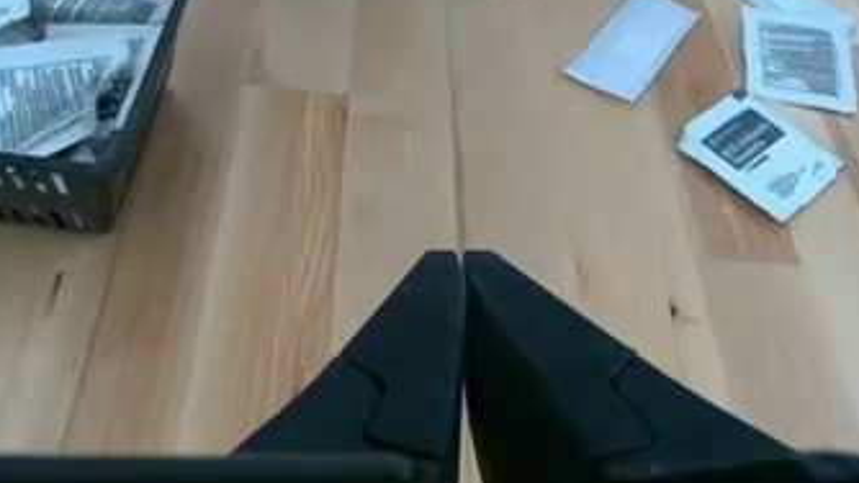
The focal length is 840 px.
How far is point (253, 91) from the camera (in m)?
0.35
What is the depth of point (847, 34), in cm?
40.7
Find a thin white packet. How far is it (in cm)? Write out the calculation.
Position in the image: (757, 152)
Opposite edges: (705, 113), (817, 195)
Size in pixels = sqrt((817 - 705)**2 + (195 - 113)**2) = 139 px
Real size ~ 5.6 cm
Depth = focal length * real size / size in pixels = 840 * 5.6 / 139 = 33.8 cm
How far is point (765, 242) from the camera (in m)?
0.32
